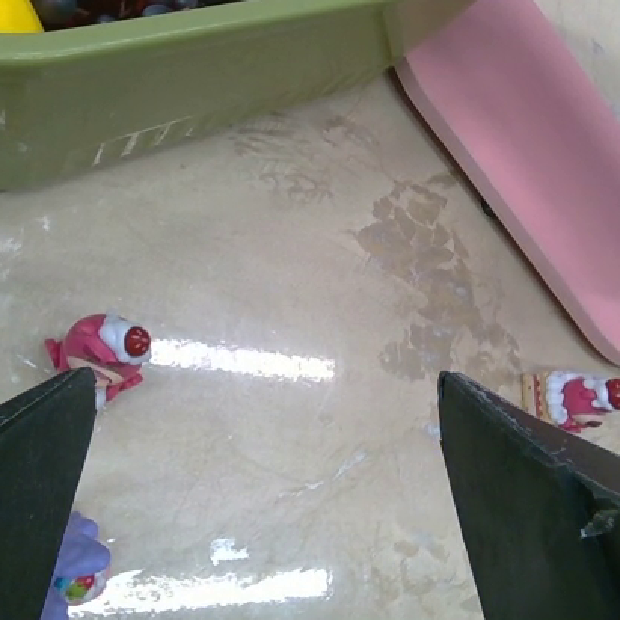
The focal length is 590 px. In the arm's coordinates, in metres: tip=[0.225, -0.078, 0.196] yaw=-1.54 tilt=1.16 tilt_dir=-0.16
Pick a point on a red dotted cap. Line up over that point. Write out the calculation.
Red dotted cap: pixel (138, 337)
Going straight down, the gripper lands at: (129, 418)
Gap right in the picture ≈ -0.010 m
Gap up in the picture ≈ 0.031 m
Picture right, in the arm's axes = (cos(yaw), sin(yaw)) = (cos(-1.54), sin(-1.54)) = (0.031, -1.000)
Picture up, in the arm's axes = (-sin(yaw), cos(yaw)) = (1.000, 0.031)
Move = gap right * picture right + gap up * picture up = -0.010 * (0.031, -1.000) + 0.031 * (1.000, 0.031) = (0.031, 0.011) m
New position = tip + move = (0.225, -0.078) + (0.031, 0.011) = (0.256, -0.067) m
Length of the move = sqrt(0.031^2 + 0.011^2) = 0.033 m
Lined up to begin with (within 0.02 m)? 0.033 >= 0.02, so no
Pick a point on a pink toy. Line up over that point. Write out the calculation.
Pink toy: pixel (107, 344)
Going straight down, the gripper lands at: (129, 418)
Gap right in the picture ≈ -0.021 m
Gap up in the picture ≈ 0.029 m
Picture right, in the arm's axes = (cos(yaw), sin(yaw)) = (cos(-1.54), sin(-1.54)) = (0.031, -1.000)
Picture up, in the arm's axes = (-sin(yaw), cos(yaw)) = (1.000, 0.031)
Move = gap right * picture right + gap up * picture up = -0.021 * (0.031, -1.000) + 0.029 * (1.000, 0.031) = (0.028, 0.022) m
New position = tip + move = (0.225, -0.078) + (0.028, 0.022) = (0.253, -0.056) m
Length of the move = sqrt(0.028^2 + 0.022^2) = 0.036 m
Lined up to begin with (within 0.02 m)? 0.036 >= 0.02, so no
